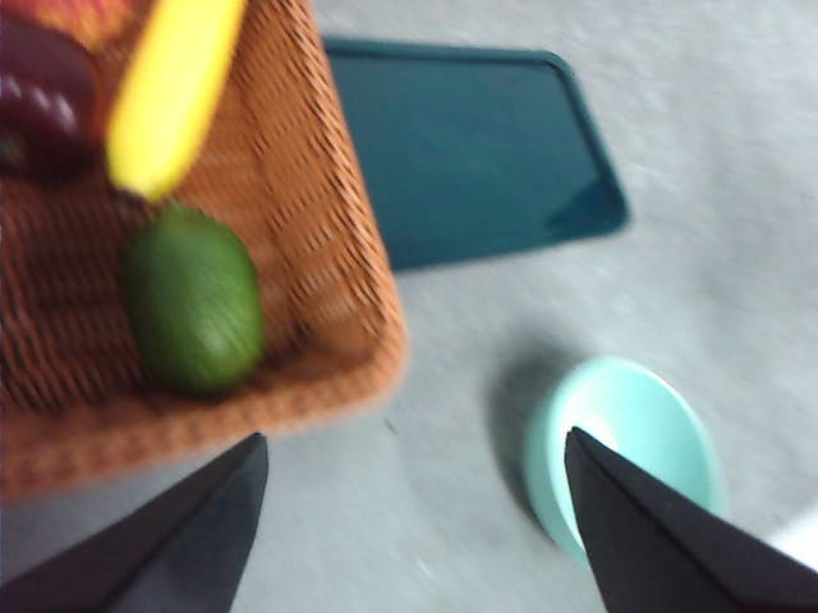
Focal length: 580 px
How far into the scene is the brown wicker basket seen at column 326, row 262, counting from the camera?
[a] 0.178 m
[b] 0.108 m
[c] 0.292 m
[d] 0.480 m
c
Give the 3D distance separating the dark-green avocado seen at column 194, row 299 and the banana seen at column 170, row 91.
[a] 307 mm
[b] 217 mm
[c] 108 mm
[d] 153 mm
c
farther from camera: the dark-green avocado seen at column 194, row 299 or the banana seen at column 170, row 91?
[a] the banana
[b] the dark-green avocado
a
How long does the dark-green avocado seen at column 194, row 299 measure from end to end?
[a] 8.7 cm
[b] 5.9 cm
a
